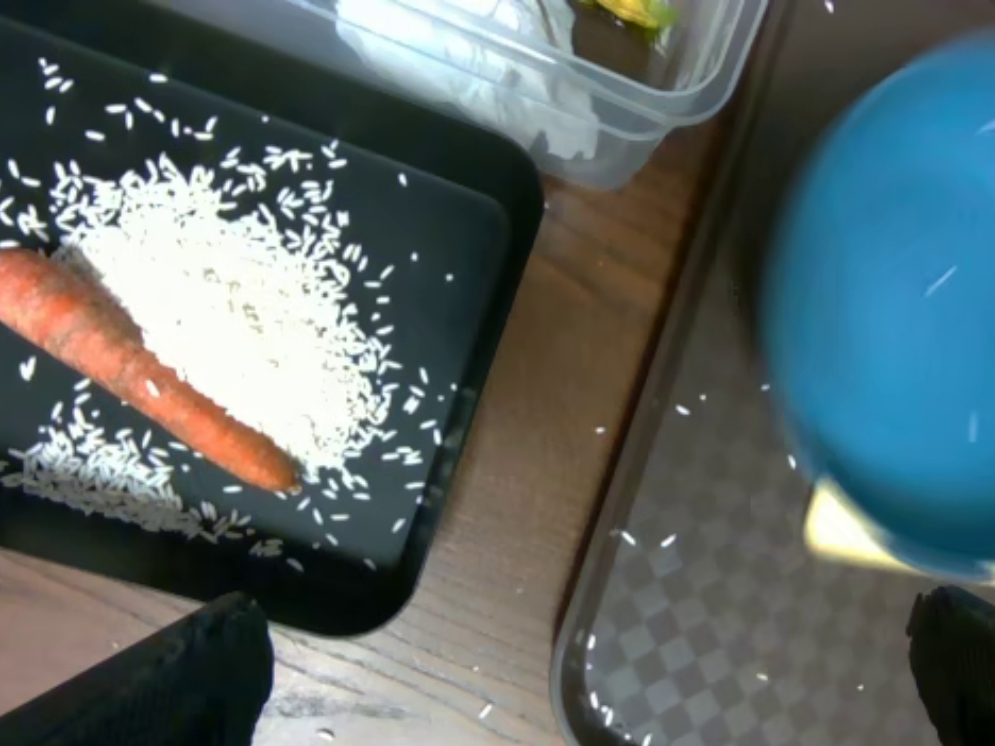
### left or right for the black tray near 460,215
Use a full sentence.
In the photo, the black tray near 460,215 is found to the left of the gripper.

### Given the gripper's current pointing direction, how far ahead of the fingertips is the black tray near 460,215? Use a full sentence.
Along where the gripper points, the separation between its tips and the black tray near 460,215 is 22 centimeters.

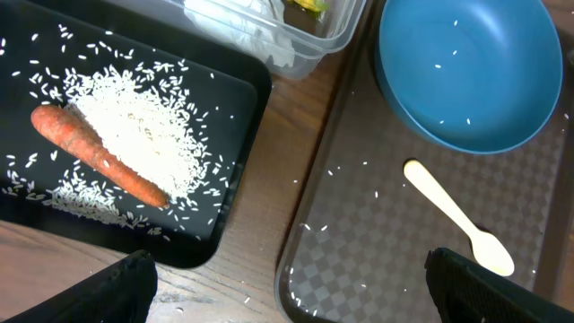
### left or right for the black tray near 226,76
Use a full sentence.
In the photo, the black tray near 226,76 is found to the left of the gripper.

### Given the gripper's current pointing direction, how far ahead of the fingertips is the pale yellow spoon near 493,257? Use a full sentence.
Along where the gripper points, the separation between its tips and the pale yellow spoon is 16 centimeters.

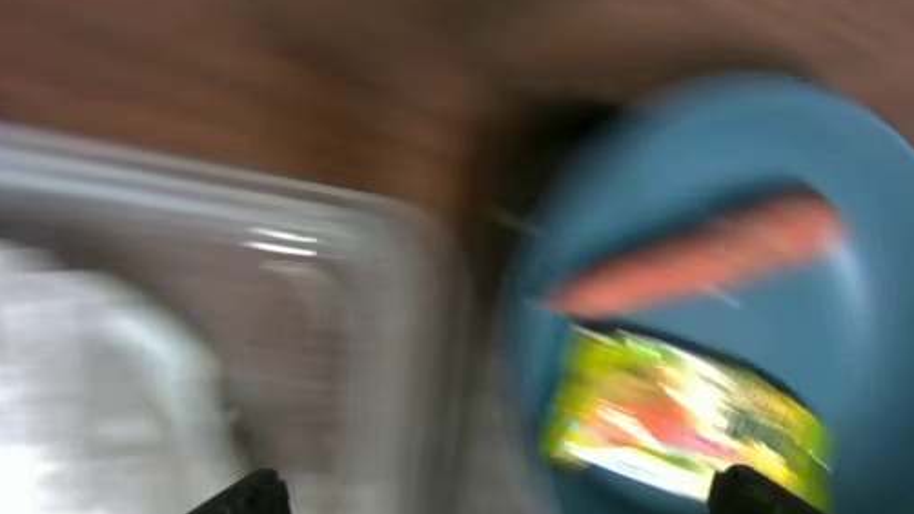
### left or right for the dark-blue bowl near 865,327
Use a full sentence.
In the photo, the dark-blue bowl is found to the right of the gripper.

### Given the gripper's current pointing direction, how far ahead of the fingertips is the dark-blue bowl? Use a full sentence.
Along where the gripper points, the separation between its tips and the dark-blue bowl is 16 centimeters.

